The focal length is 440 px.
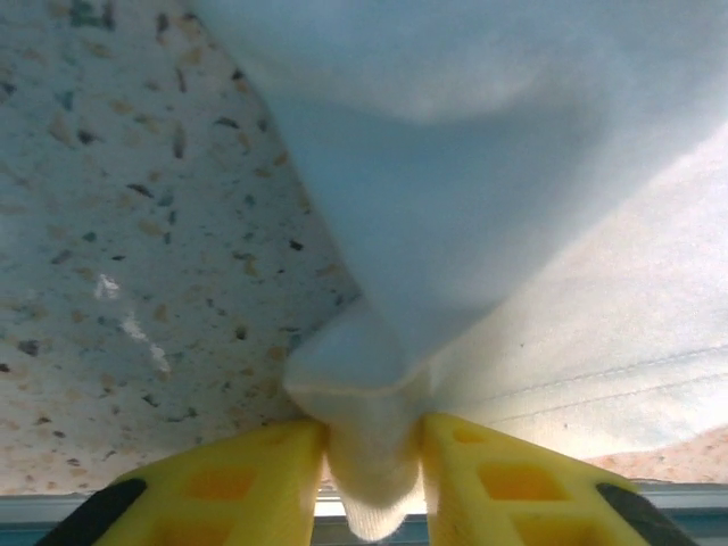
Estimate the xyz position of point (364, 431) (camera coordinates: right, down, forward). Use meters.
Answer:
(0.000, 0.030, 0.083)

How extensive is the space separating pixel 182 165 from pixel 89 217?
1.6 cm

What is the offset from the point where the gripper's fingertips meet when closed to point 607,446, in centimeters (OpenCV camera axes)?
(5.5, 0.6, 0.8)

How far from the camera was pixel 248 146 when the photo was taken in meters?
0.062

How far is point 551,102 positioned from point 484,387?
0.053 metres

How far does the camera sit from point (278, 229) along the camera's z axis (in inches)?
2.68

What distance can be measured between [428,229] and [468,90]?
0.021 meters

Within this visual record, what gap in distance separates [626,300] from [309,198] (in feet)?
0.208

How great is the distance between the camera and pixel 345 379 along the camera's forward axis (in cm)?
7.8

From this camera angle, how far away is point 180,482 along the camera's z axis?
6.4 cm

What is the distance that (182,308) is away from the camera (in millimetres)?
72

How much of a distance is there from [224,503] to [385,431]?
3.3cm

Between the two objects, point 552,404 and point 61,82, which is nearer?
point 61,82

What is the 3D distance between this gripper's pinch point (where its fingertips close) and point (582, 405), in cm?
4.7

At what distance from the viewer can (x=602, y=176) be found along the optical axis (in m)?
0.071

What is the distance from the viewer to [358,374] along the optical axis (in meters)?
0.078

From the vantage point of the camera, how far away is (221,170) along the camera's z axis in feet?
0.206

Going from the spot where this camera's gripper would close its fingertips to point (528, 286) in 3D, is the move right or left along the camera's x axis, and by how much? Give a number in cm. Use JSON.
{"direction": "right", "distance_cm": 2.8}

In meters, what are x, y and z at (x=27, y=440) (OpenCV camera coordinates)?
(-0.061, 0.031, 0.080)

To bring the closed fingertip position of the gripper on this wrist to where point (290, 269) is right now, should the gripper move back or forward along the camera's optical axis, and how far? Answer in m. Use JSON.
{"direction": "back", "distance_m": 0.022}

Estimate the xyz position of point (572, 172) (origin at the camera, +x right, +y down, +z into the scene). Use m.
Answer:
(0.033, -0.016, 0.070)

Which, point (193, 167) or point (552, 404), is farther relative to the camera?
point (552, 404)

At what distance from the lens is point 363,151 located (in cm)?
6.5

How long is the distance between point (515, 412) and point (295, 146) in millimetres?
69

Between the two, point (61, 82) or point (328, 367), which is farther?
point (328, 367)
